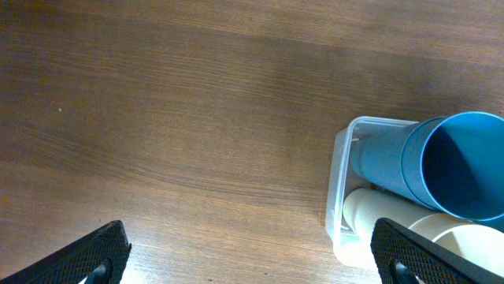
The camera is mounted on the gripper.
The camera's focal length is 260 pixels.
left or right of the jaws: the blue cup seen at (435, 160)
right
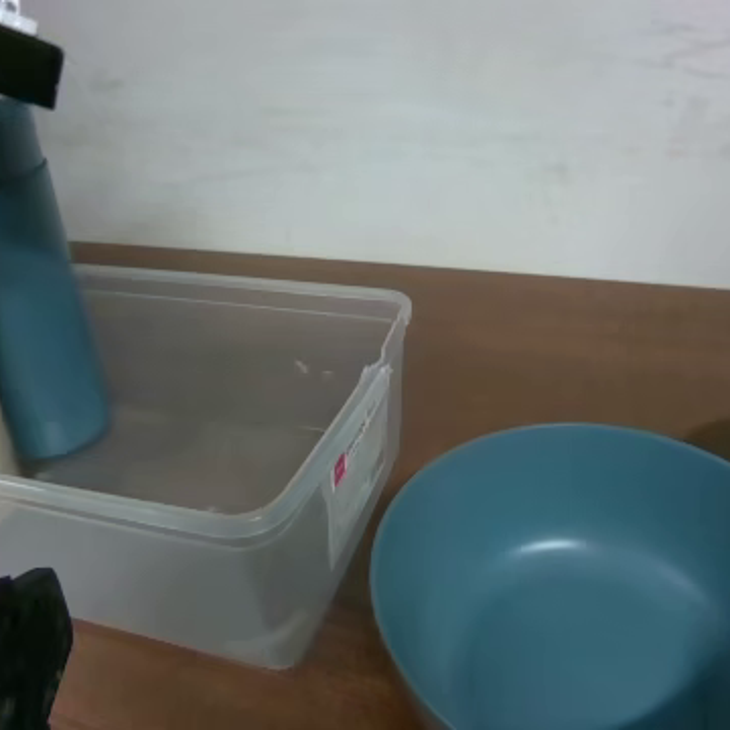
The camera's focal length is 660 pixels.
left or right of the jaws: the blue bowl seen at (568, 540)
right
